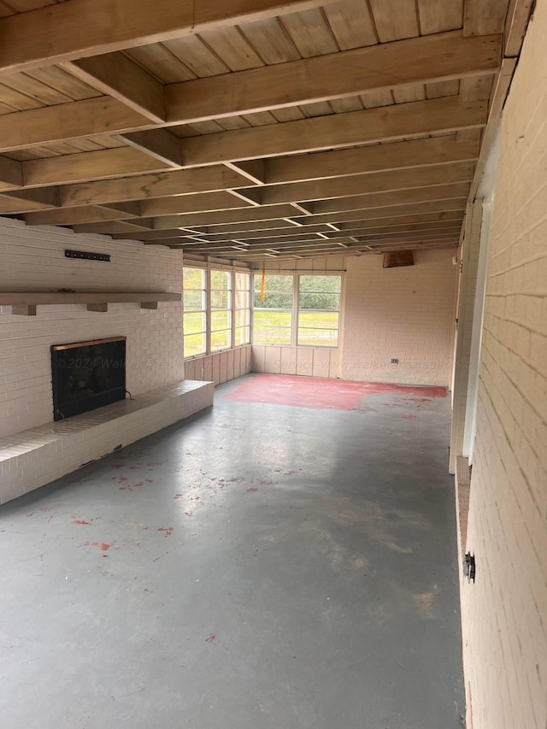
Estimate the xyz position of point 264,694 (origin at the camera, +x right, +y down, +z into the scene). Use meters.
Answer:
(-0.05, 1.68, 2.31)

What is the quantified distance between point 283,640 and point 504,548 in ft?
6.00

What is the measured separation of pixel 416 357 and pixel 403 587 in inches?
293

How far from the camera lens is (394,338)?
10133mm

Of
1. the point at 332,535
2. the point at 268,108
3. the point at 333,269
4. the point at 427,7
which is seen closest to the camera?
the point at 427,7

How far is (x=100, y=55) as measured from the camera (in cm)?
185

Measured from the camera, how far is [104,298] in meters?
5.65

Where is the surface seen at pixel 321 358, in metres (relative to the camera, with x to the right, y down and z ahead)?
(1.16, -0.14, 10.91)

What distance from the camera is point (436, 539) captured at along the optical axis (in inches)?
149

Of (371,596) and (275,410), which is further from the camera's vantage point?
(275,410)

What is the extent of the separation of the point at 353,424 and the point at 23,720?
559 centimetres

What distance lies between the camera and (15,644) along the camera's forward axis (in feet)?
8.53

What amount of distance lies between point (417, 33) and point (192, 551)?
3515mm

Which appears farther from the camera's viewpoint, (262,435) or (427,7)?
(262,435)

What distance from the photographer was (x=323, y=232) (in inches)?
250

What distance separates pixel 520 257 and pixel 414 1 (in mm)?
1060

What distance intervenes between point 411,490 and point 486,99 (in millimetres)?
3628

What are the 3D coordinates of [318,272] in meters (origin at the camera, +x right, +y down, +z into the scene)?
(1.04, -2.14, 10.53)

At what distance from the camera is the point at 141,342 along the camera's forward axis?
6965 millimetres

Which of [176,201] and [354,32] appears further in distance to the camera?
[176,201]

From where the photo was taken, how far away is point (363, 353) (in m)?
10.4

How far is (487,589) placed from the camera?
169 centimetres

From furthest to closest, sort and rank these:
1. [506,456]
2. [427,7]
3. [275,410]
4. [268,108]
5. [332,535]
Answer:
[275,410], [332,535], [268,108], [427,7], [506,456]
